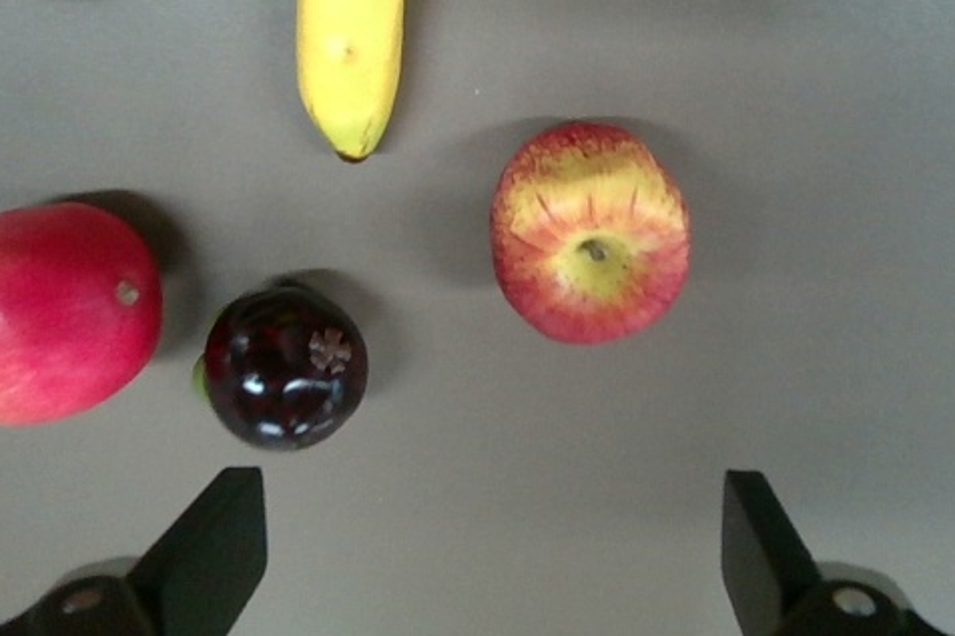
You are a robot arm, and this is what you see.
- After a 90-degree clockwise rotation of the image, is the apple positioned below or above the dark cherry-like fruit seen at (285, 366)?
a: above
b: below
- b
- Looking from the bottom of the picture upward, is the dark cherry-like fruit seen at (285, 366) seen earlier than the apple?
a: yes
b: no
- a
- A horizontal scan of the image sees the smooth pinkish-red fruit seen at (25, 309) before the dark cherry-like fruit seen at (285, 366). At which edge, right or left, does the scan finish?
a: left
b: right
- b
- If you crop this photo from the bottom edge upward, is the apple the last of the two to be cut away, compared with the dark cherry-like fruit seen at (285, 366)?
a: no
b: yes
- b
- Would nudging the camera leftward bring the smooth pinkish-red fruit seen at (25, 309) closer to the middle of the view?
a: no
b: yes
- b
